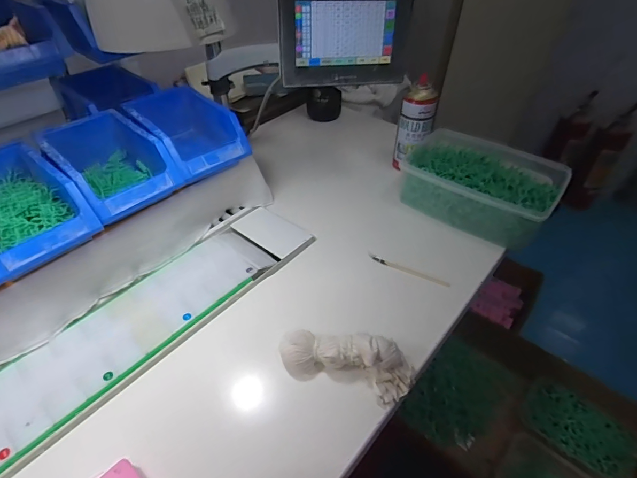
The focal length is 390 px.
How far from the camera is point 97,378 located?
0.466 meters

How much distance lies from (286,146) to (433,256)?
46.0 centimetres

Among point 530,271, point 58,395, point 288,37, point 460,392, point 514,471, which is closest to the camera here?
point 58,395

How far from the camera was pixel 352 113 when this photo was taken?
3.354 feet

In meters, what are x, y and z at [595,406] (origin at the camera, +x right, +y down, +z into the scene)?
(0.468, 0.282, 0.677)

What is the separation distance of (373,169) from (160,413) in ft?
2.039

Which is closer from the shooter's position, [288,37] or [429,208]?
[288,37]

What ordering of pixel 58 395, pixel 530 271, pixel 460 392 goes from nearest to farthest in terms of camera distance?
pixel 58 395
pixel 460 392
pixel 530 271

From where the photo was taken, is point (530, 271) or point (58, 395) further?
point (530, 271)

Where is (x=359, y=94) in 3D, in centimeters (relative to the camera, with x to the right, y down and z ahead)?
(12.3, -43.2, 117.8)

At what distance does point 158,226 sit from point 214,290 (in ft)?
0.435

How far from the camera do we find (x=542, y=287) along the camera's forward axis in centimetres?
148.7

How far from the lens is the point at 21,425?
42.3 cm

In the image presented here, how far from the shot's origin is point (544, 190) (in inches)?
25.65

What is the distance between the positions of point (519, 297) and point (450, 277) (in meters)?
0.967

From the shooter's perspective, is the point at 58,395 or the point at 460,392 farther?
the point at 460,392

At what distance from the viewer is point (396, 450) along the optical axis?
0.608 m

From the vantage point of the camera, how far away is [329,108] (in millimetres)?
983

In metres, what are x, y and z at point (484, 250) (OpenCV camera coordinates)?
(0.279, 0.019, 0.669)

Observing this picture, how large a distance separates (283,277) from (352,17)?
481 mm

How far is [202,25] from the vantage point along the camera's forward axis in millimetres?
315

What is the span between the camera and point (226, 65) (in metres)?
0.792

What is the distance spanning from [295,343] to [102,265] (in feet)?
0.963
